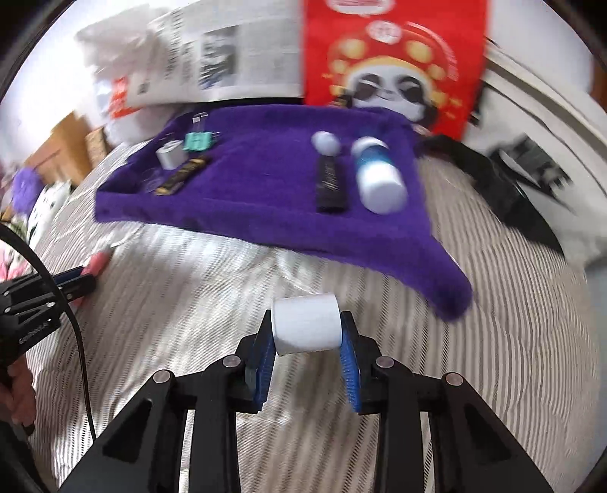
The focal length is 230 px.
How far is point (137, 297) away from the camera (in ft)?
0.50

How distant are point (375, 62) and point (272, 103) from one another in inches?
6.16

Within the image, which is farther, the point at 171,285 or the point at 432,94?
the point at 432,94

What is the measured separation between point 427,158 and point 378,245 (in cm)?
20.2

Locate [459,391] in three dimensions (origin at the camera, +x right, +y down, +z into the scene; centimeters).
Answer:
(5.0, 4.5, 5.6)

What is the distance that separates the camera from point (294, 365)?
12.7 cm

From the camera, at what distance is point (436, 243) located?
12.9 centimetres

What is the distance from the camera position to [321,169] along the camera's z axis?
8.26 inches

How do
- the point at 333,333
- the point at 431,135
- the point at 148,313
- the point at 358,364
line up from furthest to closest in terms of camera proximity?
the point at 431,135 → the point at 148,313 → the point at 333,333 → the point at 358,364

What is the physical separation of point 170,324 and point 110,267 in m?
0.11

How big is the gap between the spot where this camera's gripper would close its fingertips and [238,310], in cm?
5.1

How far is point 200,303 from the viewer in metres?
0.15

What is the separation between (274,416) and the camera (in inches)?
4.29

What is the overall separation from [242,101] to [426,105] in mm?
255

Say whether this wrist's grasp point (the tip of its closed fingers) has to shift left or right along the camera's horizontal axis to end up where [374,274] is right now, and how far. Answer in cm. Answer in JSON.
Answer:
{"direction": "right", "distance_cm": 4.5}

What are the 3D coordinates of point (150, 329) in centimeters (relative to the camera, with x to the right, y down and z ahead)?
(-11.6, 5.3, 13.7)

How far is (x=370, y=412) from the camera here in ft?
0.21

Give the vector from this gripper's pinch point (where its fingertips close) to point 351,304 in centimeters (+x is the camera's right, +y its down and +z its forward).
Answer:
(2.7, -0.6, 1.9)

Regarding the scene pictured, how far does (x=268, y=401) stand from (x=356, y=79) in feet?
1.11

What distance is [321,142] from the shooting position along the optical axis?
23.2cm

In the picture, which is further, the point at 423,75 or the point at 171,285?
the point at 423,75

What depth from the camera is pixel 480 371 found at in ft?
0.37

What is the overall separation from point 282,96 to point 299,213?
0.24 metres

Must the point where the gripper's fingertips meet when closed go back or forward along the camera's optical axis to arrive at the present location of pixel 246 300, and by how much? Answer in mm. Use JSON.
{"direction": "forward", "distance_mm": 22}

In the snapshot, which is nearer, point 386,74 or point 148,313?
point 148,313

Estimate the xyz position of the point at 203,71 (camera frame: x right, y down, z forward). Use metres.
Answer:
(-0.156, -0.276, 0.236)

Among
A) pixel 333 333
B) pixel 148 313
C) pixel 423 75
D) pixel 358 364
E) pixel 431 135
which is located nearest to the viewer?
pixel 358 364
